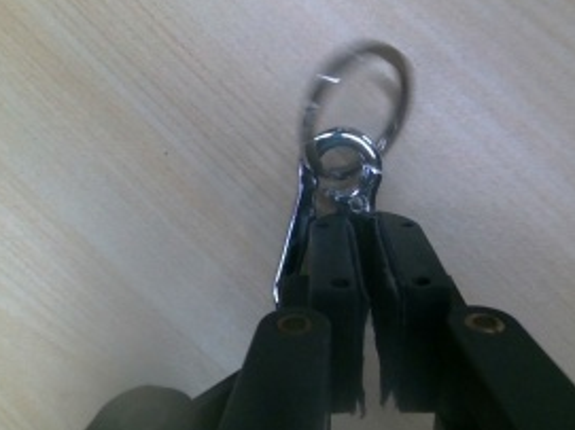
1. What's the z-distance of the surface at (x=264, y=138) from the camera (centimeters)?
It's roughly 11.1 centimeters from the lens.
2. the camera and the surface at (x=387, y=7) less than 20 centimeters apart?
yes
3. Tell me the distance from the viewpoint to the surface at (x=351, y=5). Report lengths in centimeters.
The surface at (x=351, y=5) sits about 10.5 centimeters away.
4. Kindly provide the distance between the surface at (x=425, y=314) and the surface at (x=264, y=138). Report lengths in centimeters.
Somewhere around 5.7 centimeters.
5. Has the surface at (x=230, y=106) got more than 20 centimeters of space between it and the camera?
no
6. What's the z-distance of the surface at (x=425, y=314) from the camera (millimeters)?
It's 76 millimeters away.
